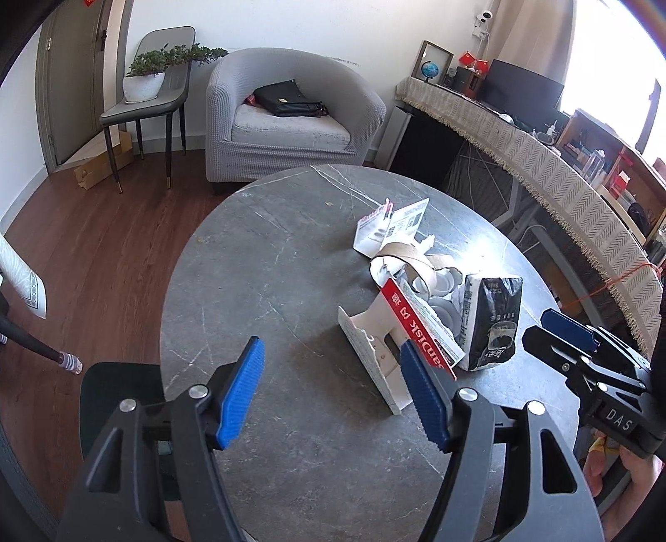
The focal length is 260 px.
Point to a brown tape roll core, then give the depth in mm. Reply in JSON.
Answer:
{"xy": [410, 257], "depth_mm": 183}

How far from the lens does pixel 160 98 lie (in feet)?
2.474

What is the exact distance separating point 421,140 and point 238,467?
64.79 inches

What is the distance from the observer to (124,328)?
1.879 ft

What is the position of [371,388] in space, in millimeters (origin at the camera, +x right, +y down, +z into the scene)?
(26, 73, 153)

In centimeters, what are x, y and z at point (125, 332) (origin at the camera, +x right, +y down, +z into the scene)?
(-61.4, 16.7, 56.8)

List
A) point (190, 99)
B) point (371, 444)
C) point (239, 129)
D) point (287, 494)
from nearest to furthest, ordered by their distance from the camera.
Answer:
point (287, 494) < point (371, 444) < point (239, 129) < point (190, 99)

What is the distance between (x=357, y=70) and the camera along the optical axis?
1.153 metres

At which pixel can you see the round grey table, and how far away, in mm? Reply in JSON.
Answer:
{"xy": [258, 267], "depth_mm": 195}

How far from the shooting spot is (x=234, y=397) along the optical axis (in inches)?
2.97

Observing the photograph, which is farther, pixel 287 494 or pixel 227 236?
pixel 227 236

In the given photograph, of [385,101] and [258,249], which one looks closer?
[258,249]

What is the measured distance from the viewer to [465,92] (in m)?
1.156

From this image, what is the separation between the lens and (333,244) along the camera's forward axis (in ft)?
0.764

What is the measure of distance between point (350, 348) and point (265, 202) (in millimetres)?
168

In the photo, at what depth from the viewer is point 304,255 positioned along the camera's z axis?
214 millimetres

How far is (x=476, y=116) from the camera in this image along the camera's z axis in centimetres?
83.6

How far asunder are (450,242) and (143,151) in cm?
177.6

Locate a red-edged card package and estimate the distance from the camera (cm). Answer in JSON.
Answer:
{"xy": [421, 334], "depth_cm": 14.2}

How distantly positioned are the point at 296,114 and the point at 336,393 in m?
1.124
